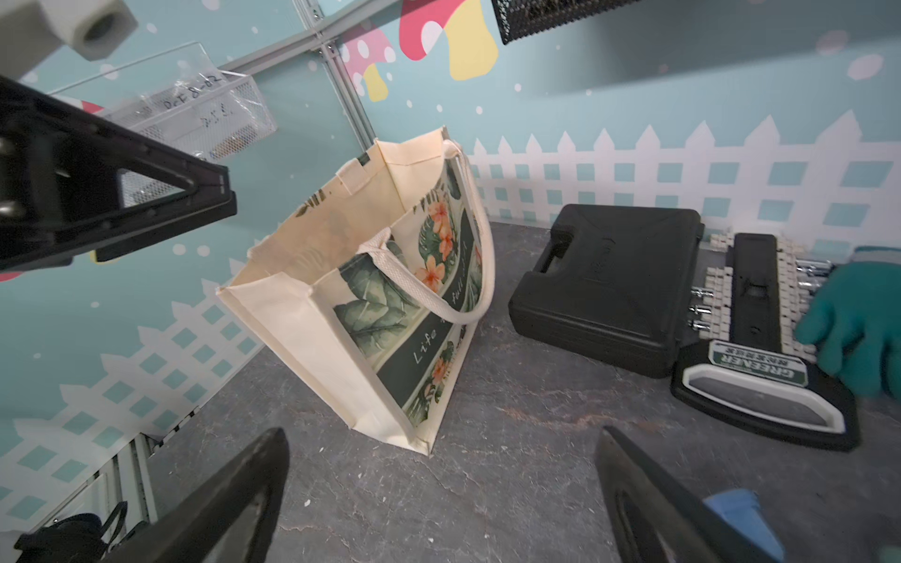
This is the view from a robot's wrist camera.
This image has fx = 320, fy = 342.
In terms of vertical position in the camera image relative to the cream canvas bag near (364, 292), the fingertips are further down.
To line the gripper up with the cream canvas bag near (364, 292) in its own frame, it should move 0.072 metres left and 0.052 metres down.
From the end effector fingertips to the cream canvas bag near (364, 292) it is 0.202 metres.
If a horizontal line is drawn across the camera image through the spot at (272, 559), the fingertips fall above it.
